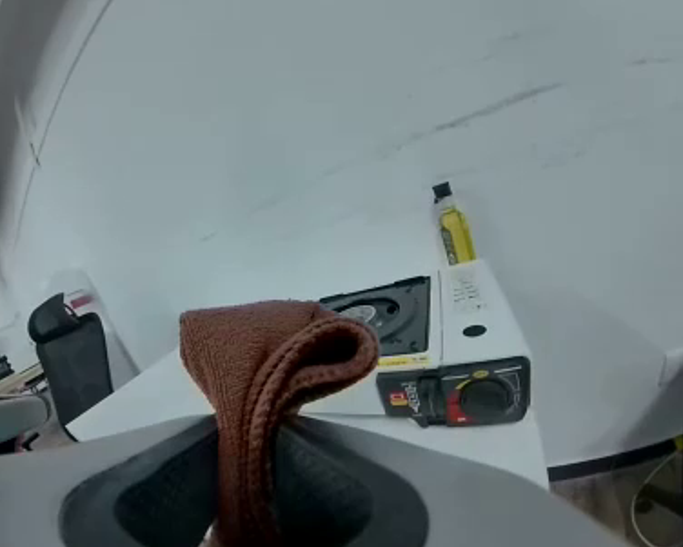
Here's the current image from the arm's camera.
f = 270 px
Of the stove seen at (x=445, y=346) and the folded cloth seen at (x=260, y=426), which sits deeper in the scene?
stove
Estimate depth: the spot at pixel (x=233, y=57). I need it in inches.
23.3
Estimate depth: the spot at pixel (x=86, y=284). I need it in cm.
118.7
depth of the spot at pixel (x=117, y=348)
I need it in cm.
125.4
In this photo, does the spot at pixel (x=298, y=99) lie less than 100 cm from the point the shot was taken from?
yes
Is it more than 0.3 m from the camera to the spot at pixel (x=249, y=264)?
yes
